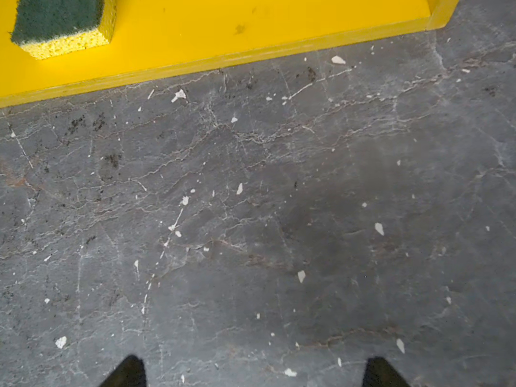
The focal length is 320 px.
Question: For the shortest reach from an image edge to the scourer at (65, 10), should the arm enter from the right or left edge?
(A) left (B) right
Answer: A

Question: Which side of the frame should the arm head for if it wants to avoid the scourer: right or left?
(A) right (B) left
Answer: A

